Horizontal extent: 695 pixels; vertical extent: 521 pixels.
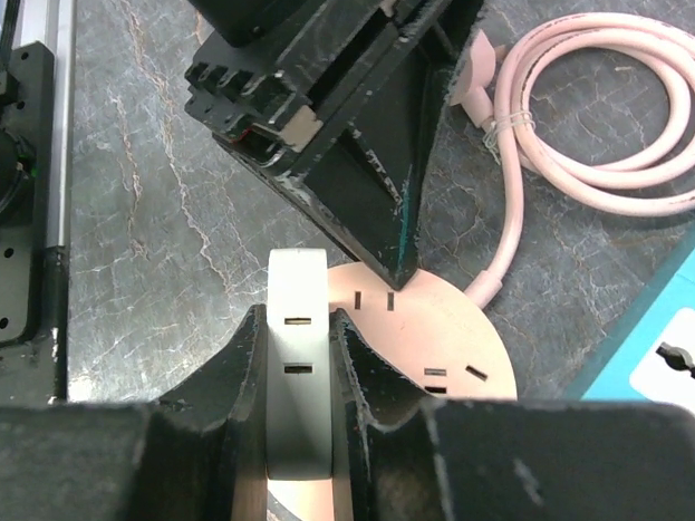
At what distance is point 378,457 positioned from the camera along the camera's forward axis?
1.87 inches

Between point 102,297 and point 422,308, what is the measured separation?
0.550 ft

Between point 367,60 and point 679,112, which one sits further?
point 679,112

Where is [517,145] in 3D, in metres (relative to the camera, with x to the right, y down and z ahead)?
(0.074, -0.050, 0.218)

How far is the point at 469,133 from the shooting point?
238 millimetres

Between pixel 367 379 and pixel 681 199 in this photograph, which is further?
pixel 681 199

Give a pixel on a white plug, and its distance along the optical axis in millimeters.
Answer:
[296,362], 120 millimeters

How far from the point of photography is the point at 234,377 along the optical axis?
0.089 metres

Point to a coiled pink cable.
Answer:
[617, 115]

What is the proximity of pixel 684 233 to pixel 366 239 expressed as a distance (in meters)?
0.140

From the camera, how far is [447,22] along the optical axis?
0.456 feet

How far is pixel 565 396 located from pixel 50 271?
0.844 feet

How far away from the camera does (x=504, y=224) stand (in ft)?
0.696

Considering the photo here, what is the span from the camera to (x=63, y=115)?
287 mm

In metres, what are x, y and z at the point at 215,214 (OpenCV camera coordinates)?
(-0.069, -0.024, 0.247)

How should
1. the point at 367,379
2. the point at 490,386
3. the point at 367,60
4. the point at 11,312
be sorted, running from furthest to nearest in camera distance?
the point at 11,312 → the point at 490,386 → the point at 367,60 → the point at 367,379

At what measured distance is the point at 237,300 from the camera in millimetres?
230

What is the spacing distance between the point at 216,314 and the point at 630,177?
19.1cm

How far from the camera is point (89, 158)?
0.897 ft
